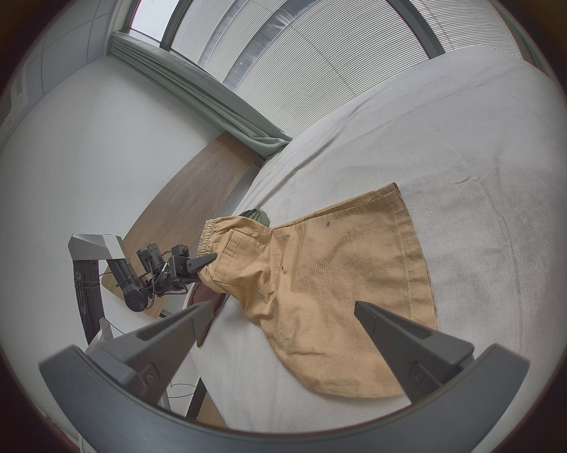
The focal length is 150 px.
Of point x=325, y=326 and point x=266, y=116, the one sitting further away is point x=266, y=116.
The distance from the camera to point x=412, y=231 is 15.2 cm.
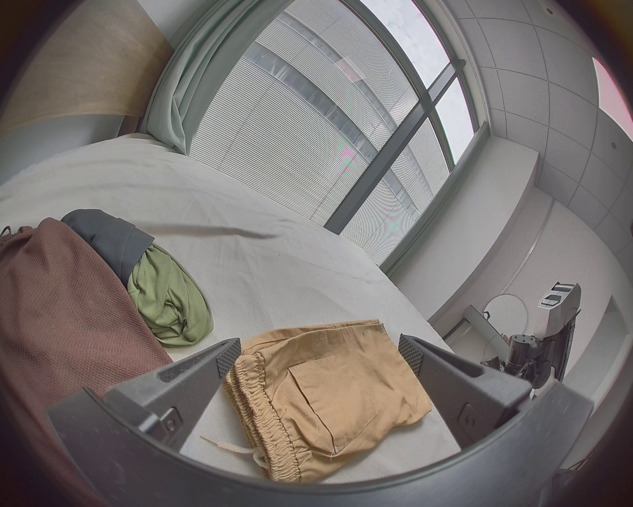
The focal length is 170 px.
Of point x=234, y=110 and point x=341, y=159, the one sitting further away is point x=341, y=159.
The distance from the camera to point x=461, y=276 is 153.3 cm.
